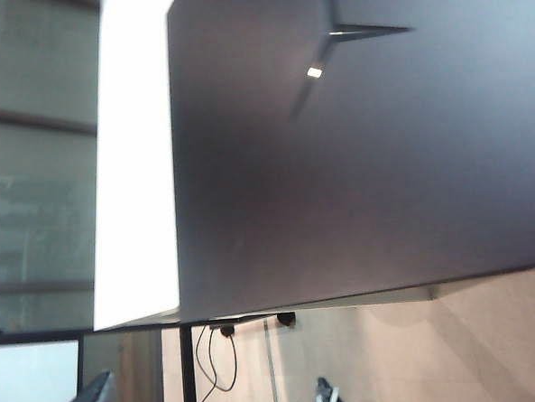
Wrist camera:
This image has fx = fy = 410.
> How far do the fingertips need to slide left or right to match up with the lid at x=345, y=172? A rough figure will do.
Right 42mm.
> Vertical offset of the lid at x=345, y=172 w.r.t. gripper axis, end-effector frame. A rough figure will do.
Up 17mm.
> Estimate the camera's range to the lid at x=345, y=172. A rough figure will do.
148mm.
